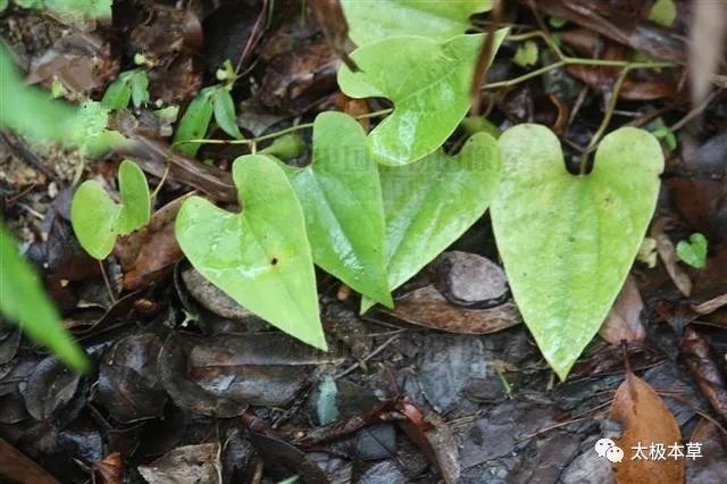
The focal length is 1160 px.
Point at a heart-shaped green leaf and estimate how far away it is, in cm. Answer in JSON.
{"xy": [571, 231], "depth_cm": 44.2}
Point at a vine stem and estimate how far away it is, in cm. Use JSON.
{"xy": [276, 133], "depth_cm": 47.9}
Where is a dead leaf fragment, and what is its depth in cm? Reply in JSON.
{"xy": [453, 315], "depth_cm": 44.9}
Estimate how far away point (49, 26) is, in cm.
49.8
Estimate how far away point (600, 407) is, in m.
0.429
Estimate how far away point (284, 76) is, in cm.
48.6
